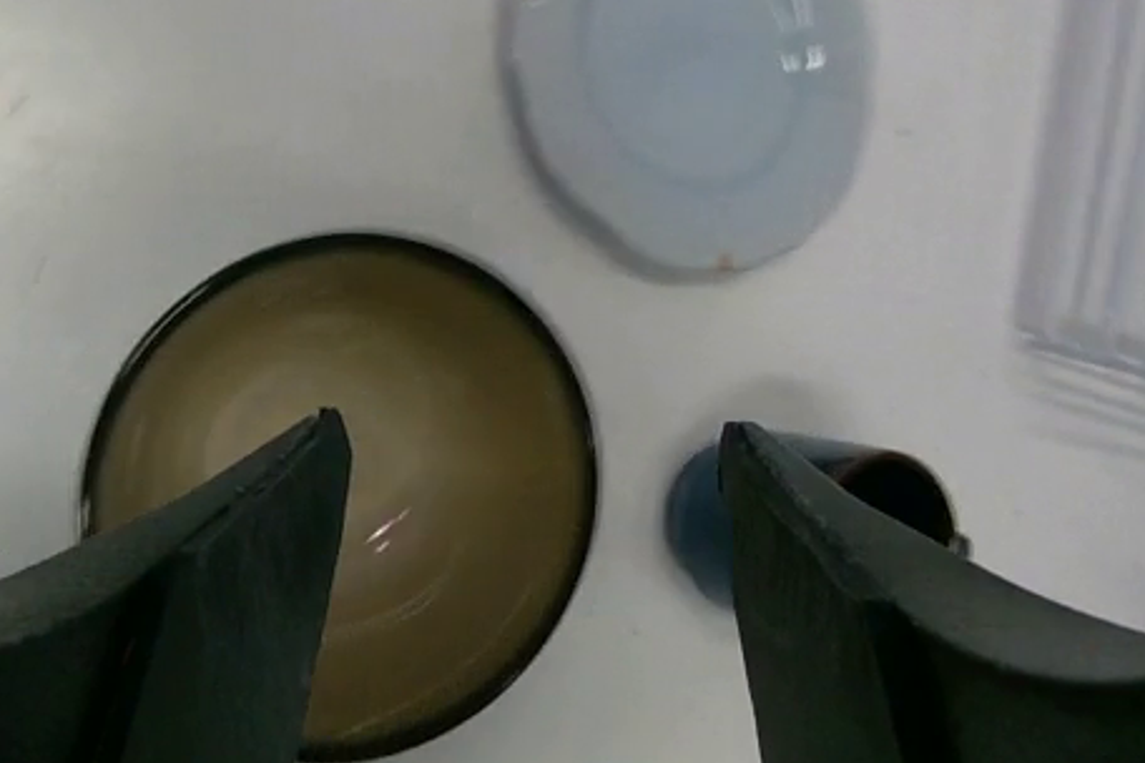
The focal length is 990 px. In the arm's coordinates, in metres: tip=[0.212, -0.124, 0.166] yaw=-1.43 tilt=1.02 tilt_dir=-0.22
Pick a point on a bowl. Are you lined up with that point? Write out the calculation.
Bowl: at (468, 525)
Spot straight below the gripper: (298, 399)
Error right in the image ≈ 0.045 m
Error up in the image ≈ -0.036 m
Image right, in the arm's axes = (cos(yaw), sin(yaw)) = (cos(-1.43), sin(-1.43)) = (0.140, -0.990)
Image up, in the arm's axes = (-sin(yaw), cos(yaw)) = (0.990, 0.140)
Move = error right × image right + error up × image up = 0.045 × (0.140, -0.990) + (-0.036) × (0.990, 0.140) = (-0.029, -0.050) m
Target = tip + move = (0.212, -0.124) + (-0.029, -0.050) = (0.183, -0.174) m
Distance to move = √((-0.029)² + (-0.050)²) = 0.058 m
Lined up (within 0.02 m)? 0.058 ≥ 0.02, so no
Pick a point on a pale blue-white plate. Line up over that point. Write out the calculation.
Pale blue-white plate: at (686, 48)
Spot straight below the gripper: (298, 399)
Error right in the image ≈ 0.131 m
Error up in the image ≈ 0.120 m
Image right, in the arm's axes = (cos(yaw), sin(yaw)) = (cos(-1.43), sin(-1.43)) = (0.140, -0.990)
Image up, in the arm's axes = (-sin(yaw), cos(yaw)) = (0.990, 0.140)
Move = error right × image right + error up × image up = 0.131 × (0.140, -0.990) + 0.120 × (0.990, 0.140) = (0.137, -0.113) m
Target = tip + move = (0.212, -0.124) + (0.137, -0.113) = (0.349, -0.237) m
Distance to move = √(0.137² + (-0.113)²) = 0.178 m
Lined up to begin with (within 0.02 m)? 0.178 ≥ 0.02, so no
